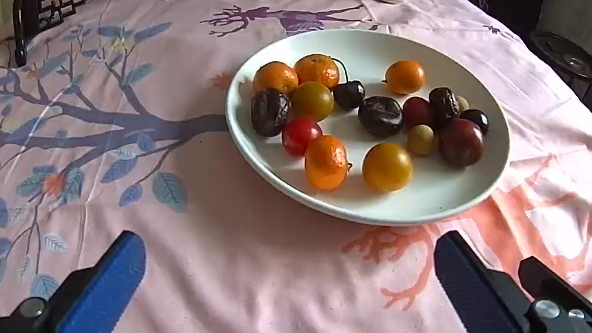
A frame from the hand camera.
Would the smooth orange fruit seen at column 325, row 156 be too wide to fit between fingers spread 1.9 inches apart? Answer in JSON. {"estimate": false}
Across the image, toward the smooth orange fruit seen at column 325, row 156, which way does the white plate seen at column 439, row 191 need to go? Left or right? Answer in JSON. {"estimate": "left"}
